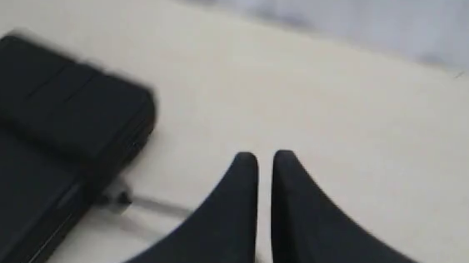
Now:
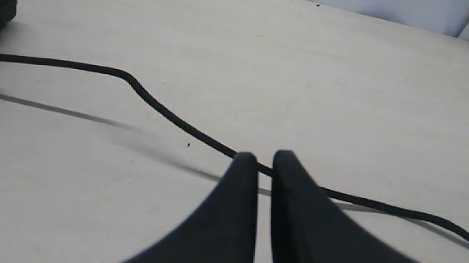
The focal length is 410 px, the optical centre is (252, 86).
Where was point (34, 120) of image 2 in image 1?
hidden
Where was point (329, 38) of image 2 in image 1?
[466, 127]
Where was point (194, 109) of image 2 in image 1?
hidden
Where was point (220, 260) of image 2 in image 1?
on the gripper
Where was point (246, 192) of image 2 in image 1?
on the gripper
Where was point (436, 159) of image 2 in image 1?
out of view
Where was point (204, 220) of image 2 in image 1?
on the gripper
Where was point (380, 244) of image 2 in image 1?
on the gripper
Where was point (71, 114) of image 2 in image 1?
hidden
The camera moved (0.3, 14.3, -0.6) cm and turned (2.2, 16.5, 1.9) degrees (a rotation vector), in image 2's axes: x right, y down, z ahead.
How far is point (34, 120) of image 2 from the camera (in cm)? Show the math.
In image 1: hidden, so can't triangulate
Estimated depth ≈ 34.8 cm
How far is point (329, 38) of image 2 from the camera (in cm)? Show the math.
In image 1: (466, 127)
Lens distortion: small
Corrected for the turn = (466, 127) rotated by (-2.2, -16.5, -1.9) degrees = (334, 134)
Parallax in y = 134 - 38 = 96 px
Pixels from centre = 134 - 86 = 48 px
Depth = (focal length × move down - pixels from centre × move ahead) / parallax = (410 × 14.3 - 48 × (-0.6)) / 96 = (5863 - (-28.8)) / 96 = 5891.8 / 96 = 61.4 cm
